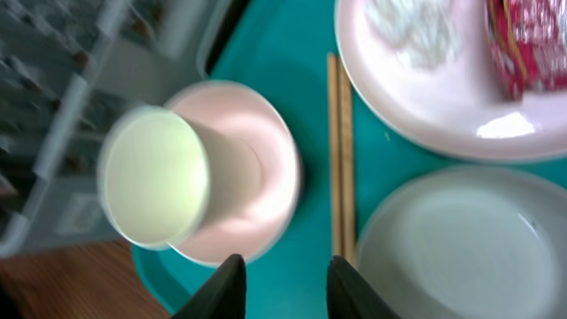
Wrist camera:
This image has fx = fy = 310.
[request] Estimate how far the surface at [161, 272] lies from the teal tray at pixel [297, 63] in the physical scene. [m]
[reply] 0.207 metres.
[request] Tell me the distance between the camera and the surface at [374, 56]. [m]
[reply] 0.202 metres.
[request] Which one is less deep in the scene, the teal tray at pixel [297, 63] or the surface at [389, 217]?
[reply] The surface at [389, 217].
[request] What's the distance from my viewpoint to the surface at [161, 272] in m?
[reply] 0.266 metres.
[request] Estimate the real-world distance between the surface at [374, 56] and the surface at [282, 203]. [m]
[reply] 0.119 metres.
[request] Depth estimate for the surface at [265, 296], please. [m]
[reply] 0.237 metres.
